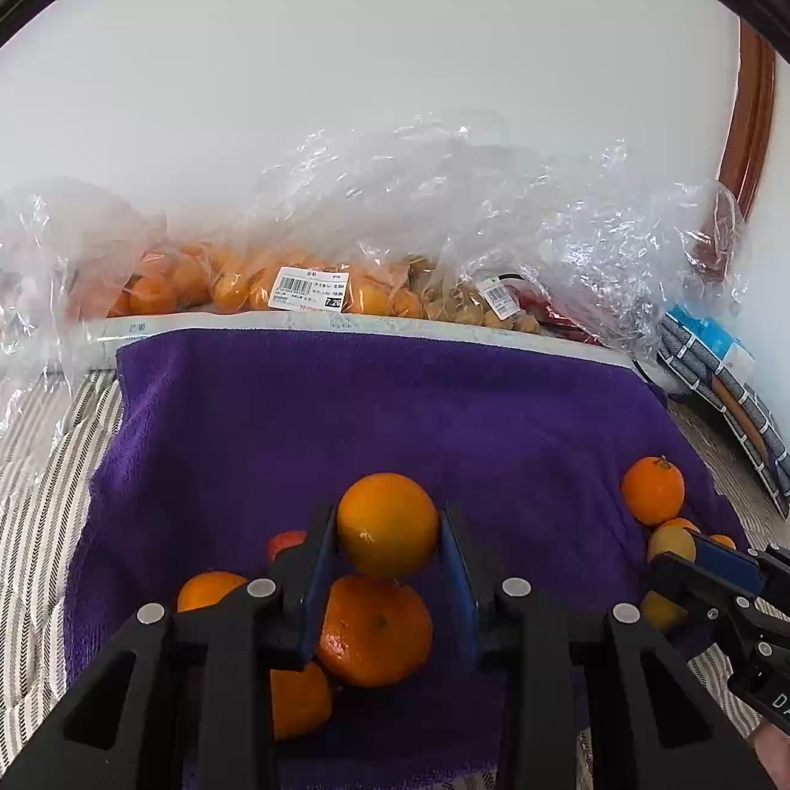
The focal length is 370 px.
the purple towel distance from viewpoint (centimeters): 17.7
the orange at (384, 516) width (centimeters): 3.0
Euclidean distance the orange at (384, 516) to the purple towel at (246, 429) (centimeters): 10.3
the orange at (384, 516) observed depth (centimeters): 10.5
